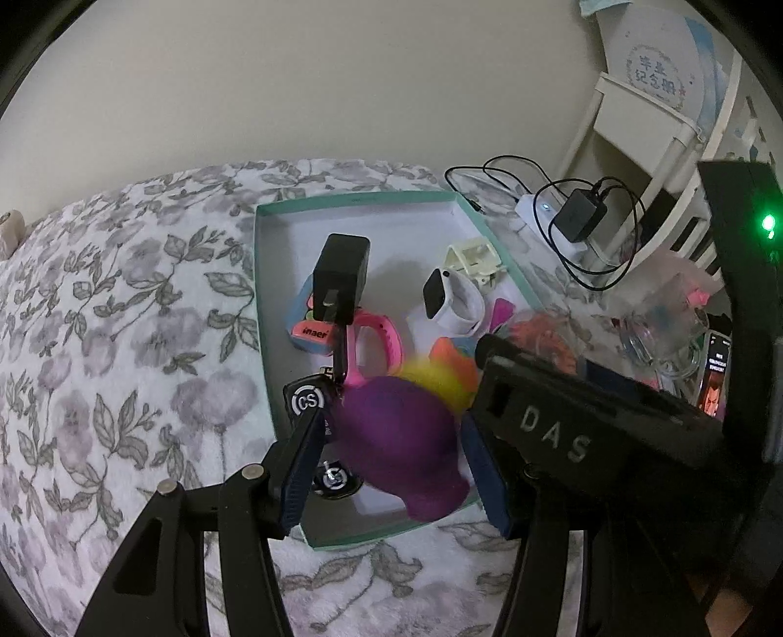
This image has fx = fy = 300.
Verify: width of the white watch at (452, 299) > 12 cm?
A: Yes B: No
B
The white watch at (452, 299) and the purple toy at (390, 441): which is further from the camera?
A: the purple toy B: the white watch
B
